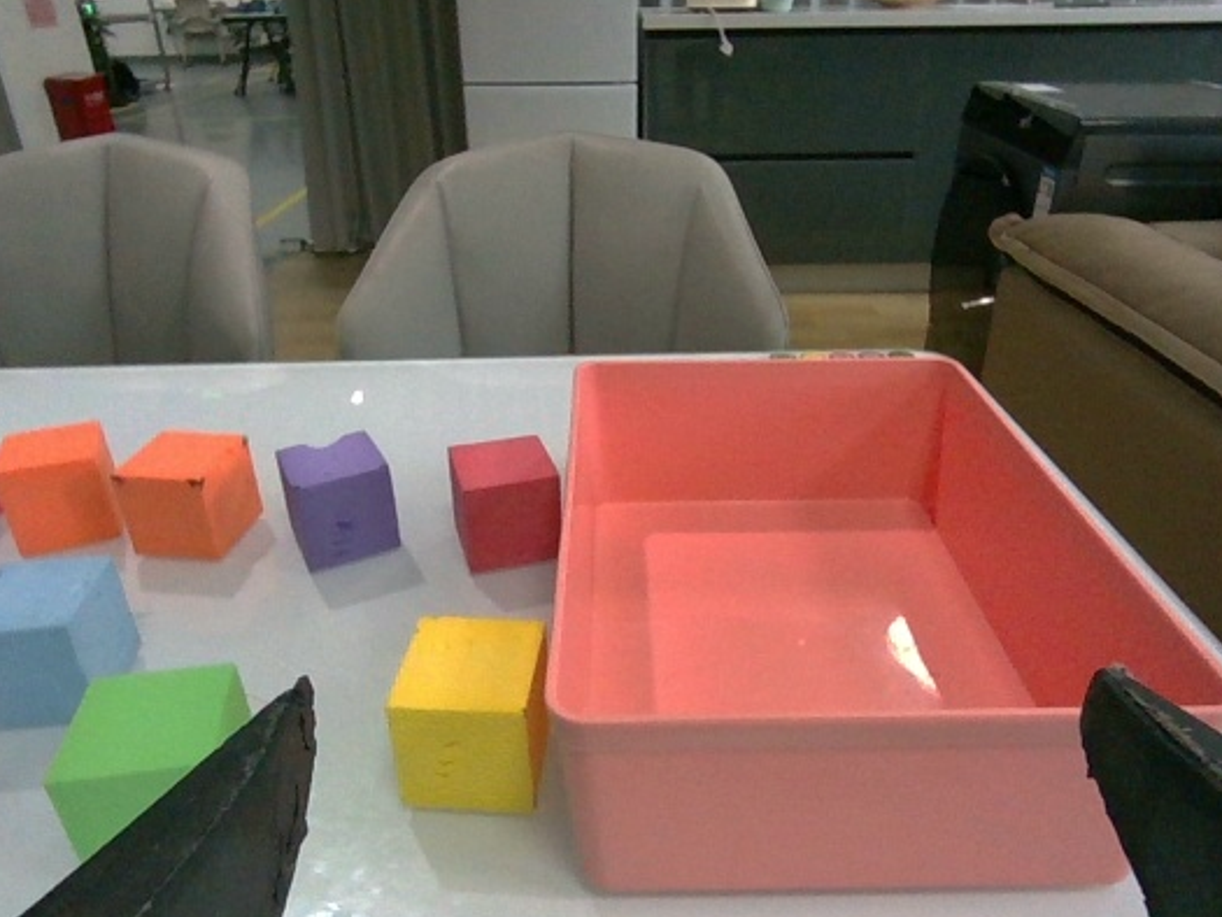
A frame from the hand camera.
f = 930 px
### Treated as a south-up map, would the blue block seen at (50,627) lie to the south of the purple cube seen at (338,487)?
no

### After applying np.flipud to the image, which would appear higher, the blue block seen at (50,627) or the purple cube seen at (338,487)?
the blue block

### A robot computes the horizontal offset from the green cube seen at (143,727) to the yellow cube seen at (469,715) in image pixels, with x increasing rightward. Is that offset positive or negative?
positive

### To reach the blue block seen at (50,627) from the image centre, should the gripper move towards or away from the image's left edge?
towards

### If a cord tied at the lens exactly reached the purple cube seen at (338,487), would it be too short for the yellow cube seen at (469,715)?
no

